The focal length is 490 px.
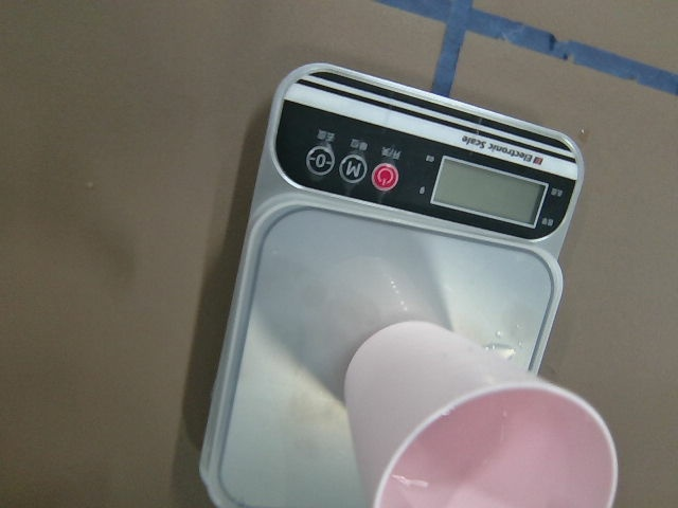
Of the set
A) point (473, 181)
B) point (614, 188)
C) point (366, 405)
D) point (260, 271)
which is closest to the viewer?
point (366, 405)

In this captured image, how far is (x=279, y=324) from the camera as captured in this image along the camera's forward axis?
0.208 metres

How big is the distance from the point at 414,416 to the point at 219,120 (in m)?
0.150

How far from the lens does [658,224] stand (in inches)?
10.66

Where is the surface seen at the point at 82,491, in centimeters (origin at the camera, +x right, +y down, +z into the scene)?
(-12.8, 11.7, 24.5)

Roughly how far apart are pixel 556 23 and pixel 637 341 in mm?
182

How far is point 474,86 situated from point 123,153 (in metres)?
0.163

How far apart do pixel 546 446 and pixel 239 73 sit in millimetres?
192

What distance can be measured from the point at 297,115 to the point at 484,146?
0.277ft

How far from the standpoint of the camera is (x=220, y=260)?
0.761ft

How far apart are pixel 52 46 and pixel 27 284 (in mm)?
102

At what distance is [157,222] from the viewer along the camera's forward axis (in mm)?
223

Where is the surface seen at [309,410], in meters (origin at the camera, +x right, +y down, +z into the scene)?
(-0.013, 0.069, 0.220)

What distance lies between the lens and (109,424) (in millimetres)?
239

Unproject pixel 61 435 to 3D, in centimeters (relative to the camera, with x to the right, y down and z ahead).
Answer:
(-13.4, 8.6, 23.6)

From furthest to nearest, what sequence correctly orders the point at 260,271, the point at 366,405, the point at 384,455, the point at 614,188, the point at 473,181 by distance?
1. the point at 614,188
2. the point at 473,181
3. the point at 260,271
4. the point at 366,405
5. the point at 384,455

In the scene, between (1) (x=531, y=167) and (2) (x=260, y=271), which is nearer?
(2) (x=260, y=271)

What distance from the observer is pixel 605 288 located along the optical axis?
0.897 feet

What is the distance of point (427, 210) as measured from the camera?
0.222 m

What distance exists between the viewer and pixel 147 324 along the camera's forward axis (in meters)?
0.232

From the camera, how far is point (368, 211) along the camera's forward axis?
0.206 metres

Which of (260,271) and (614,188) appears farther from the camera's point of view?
(614,188)
